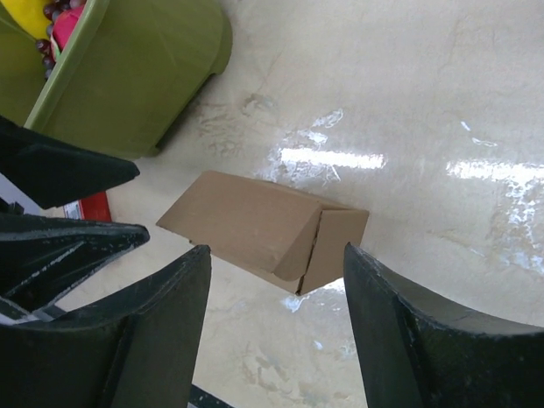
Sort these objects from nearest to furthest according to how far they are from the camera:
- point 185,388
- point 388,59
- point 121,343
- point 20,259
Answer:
point 121,343 < point 185,388 < point 20,259 < point 388,59

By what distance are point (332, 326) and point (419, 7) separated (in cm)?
29.2

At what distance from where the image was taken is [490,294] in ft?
0.840

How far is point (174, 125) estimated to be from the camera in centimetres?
44.6

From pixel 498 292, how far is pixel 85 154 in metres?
0.316

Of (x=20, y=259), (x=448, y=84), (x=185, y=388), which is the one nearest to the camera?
(x=185, y=388)

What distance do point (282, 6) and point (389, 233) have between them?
25.7 cm

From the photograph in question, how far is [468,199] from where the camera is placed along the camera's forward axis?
26.5 cm

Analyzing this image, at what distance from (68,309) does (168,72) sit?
1.521ft

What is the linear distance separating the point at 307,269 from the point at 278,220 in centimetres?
3.9

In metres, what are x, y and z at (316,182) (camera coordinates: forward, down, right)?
(0.337, -0.021, 0.044)

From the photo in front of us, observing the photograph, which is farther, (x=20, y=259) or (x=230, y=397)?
(x=230, y=397)

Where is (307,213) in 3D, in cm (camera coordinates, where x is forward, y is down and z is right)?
(21.8, 0.6, 2.2)

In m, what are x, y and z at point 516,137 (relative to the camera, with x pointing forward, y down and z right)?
(0.249, -0.050, 0.180)

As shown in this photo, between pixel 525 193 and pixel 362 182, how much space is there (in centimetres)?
12.3

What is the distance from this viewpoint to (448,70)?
27.4 centimetres

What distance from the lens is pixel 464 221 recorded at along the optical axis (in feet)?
0.874

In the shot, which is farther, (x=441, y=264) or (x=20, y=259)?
(x=441, y=264)

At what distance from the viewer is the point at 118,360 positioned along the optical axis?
0.207ft

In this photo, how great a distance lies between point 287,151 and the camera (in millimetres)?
355

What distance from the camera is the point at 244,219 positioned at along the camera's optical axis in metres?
0.229

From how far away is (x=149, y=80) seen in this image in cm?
33.8

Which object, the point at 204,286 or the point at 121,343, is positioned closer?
the point at 121,343
